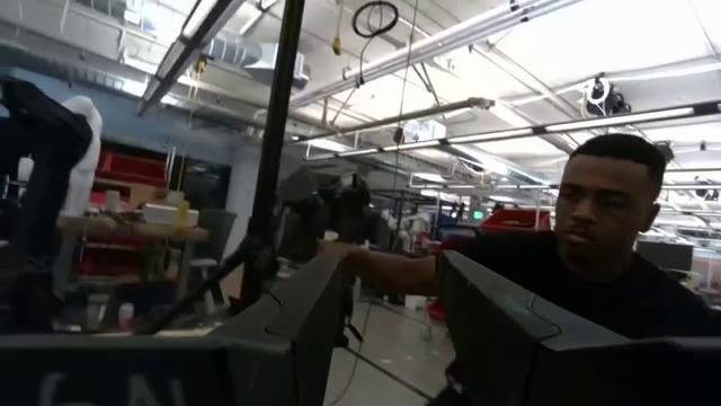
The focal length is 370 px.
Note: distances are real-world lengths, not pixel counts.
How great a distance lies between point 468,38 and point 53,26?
3905mm

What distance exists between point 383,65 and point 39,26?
130.17 inches

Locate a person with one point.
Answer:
[597, 259]

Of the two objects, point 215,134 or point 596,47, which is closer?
point 596,47

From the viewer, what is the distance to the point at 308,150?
16.766 ft

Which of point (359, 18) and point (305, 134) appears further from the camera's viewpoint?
point (305, 134)

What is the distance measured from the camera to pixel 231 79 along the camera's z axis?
4348mm

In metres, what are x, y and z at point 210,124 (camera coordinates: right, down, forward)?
(-2.057, -1.097, 4.892)

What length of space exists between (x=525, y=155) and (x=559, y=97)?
1335mm

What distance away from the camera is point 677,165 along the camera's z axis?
14.208ft

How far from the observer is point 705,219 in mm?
4385

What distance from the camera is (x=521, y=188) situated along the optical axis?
496.3cm

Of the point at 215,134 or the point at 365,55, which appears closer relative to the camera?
the point at 365,55

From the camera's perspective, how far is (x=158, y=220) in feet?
6.636

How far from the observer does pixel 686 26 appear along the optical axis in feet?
8.505

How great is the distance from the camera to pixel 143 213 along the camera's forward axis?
1.997 metres

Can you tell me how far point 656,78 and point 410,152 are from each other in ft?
8.901

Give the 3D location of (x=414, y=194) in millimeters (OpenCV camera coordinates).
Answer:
(687, -156, 4916)
